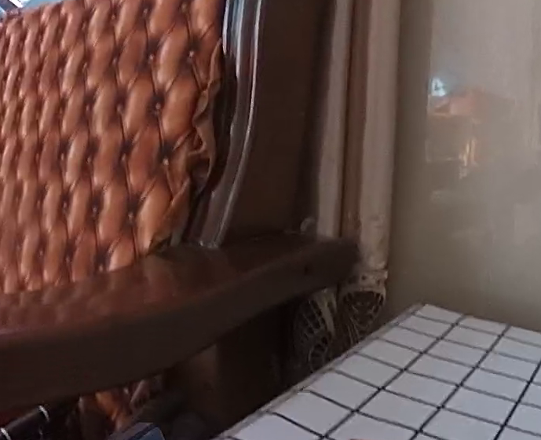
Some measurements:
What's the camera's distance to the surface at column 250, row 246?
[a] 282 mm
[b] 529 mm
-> b
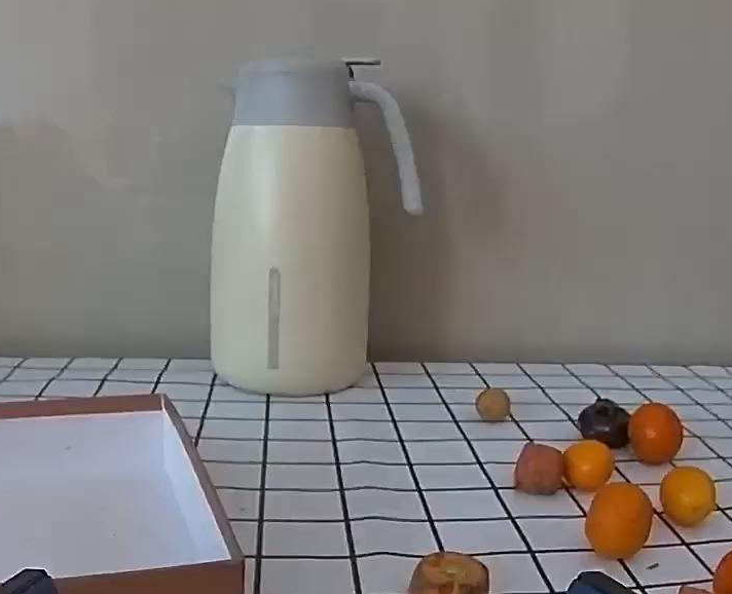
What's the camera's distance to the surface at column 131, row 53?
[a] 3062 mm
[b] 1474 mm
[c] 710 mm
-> c
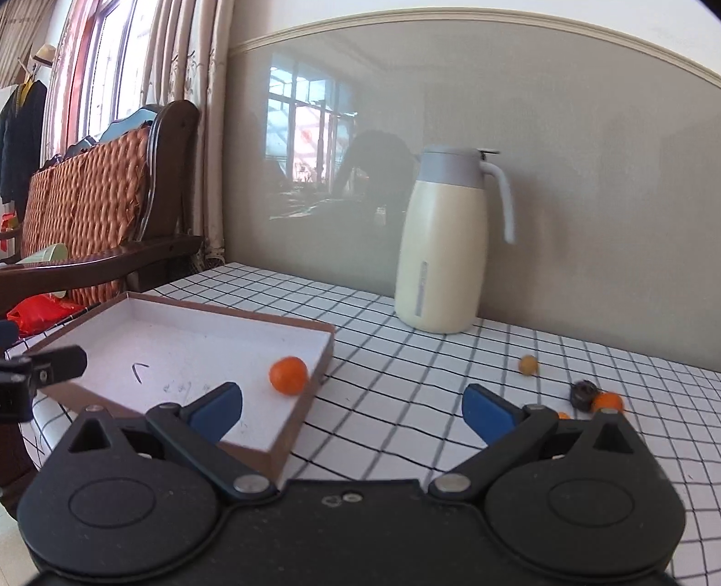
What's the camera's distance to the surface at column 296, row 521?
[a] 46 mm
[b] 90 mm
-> a
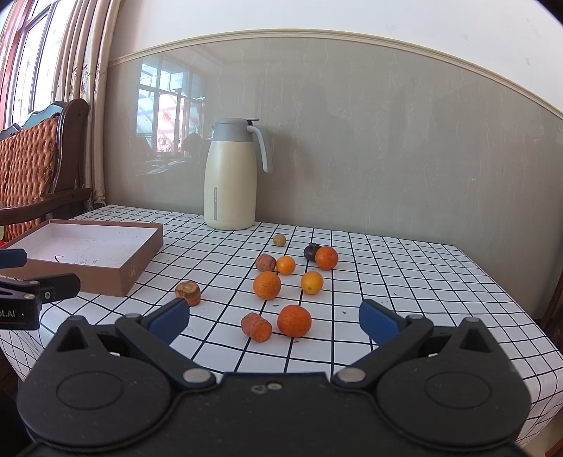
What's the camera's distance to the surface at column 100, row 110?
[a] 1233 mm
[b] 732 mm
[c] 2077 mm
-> b
